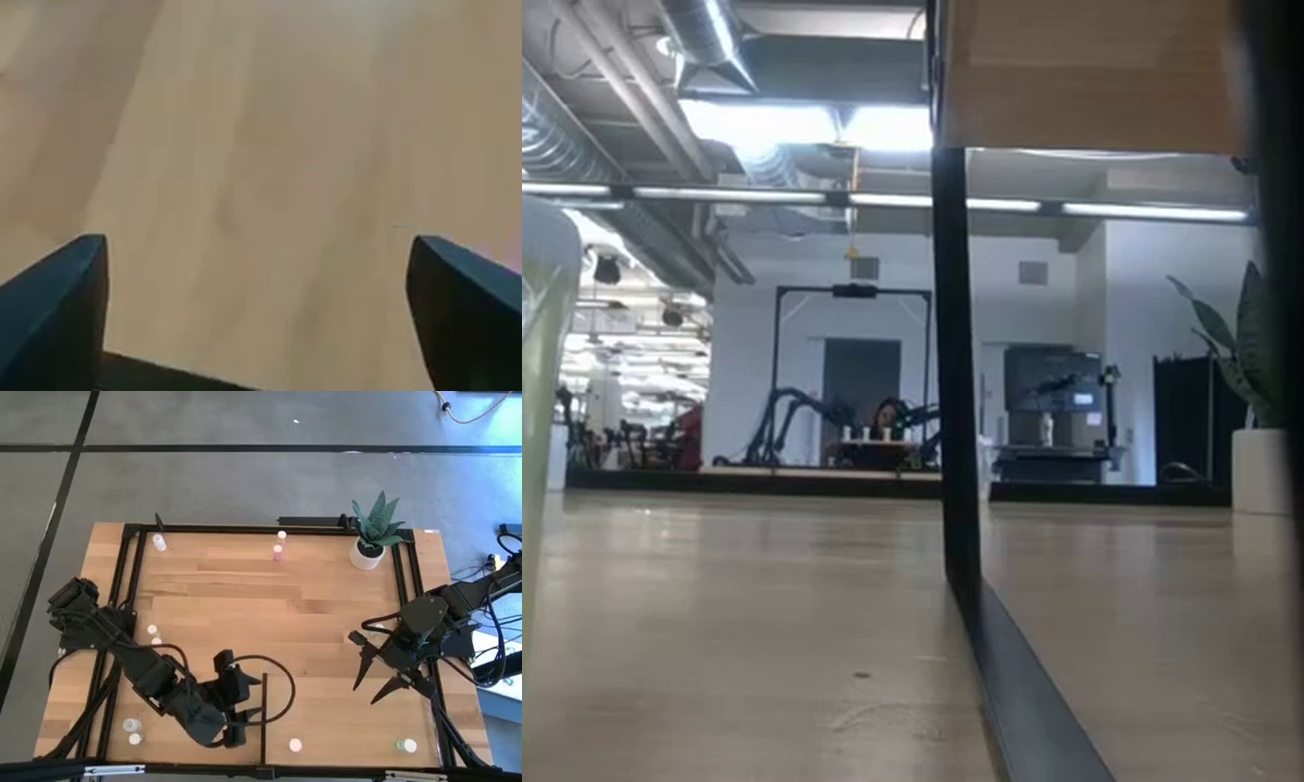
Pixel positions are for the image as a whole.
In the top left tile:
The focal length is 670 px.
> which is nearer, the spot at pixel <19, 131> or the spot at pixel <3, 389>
spot at pixel <3, 389>
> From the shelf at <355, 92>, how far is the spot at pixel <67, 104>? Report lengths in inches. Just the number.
9.2
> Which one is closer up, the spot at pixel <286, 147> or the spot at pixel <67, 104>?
spot at pixel <286, 147>
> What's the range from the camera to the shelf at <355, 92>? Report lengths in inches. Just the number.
11.9
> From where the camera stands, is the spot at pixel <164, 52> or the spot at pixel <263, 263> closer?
spot at pixel <263, 263>
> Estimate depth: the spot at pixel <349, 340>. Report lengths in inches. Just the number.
9.5
